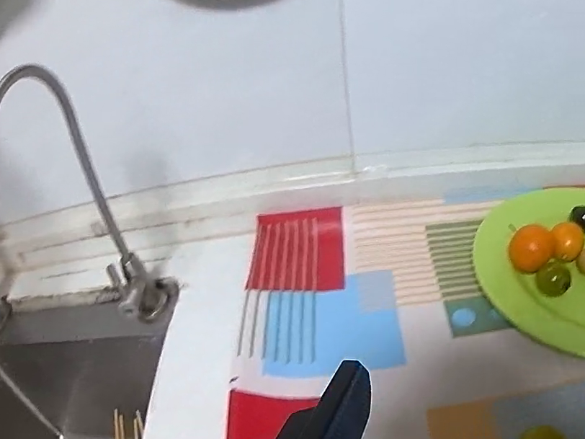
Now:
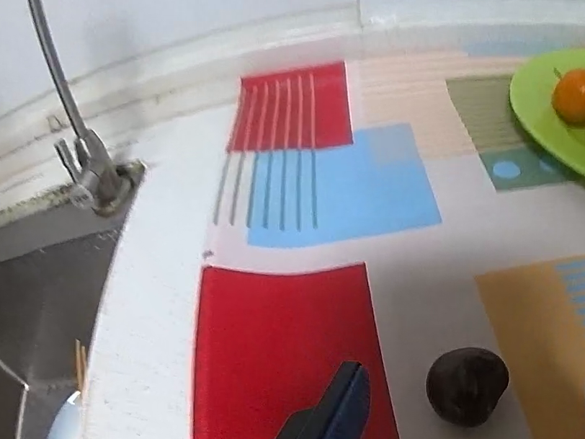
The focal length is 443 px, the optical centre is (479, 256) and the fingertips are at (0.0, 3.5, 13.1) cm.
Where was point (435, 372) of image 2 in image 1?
out of view
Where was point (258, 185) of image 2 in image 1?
[271, 322]
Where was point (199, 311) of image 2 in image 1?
[228, 427]
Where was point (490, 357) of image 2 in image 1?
out of view
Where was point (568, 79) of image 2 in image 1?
[520, 235]
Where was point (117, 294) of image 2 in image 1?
[162, 399]
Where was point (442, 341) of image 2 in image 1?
out of view
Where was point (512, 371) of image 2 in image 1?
out of view
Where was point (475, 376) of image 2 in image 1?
out of view
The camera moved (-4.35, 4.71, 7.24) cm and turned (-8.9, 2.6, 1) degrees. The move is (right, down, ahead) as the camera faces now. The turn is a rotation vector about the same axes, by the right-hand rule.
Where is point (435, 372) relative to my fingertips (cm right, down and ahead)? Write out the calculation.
Match in image 1: out of view, so can't triangulate
Depth ~ 15.6 cm
Right of the camera = (x - centre x) * depth / focal length = (435 - 479) * 15.6 / 443 = -1.5 cm
Down from the camera = (y - centre y) * depth / focal length = (372 - 256) * 15.6 / 443 = 4.1 cm
From the fingertips = (right, down, depth) - fingertips = (-1.5, 4.1, 15.6) - (0.0, 3.5, 13.1) = (-1.5, 0.6, 2.5) cm
Between the fingers? no
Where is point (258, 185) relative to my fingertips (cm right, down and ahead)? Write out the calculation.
Match in image 1: (271, 322)
Lens distortion: too large to triangulate
Depth ~ 23.3 cm
Right of the camera ~ -12.9 cm
Down from the camera ~ -4.1 cm
From the fingertips = (right, down, depth) - fingertips = (-12.9, -4.1, 23.3) - (0.0, 3.5, 13.1) = (-12.9, -7.6, 10.2) cm
Between the fingers? no
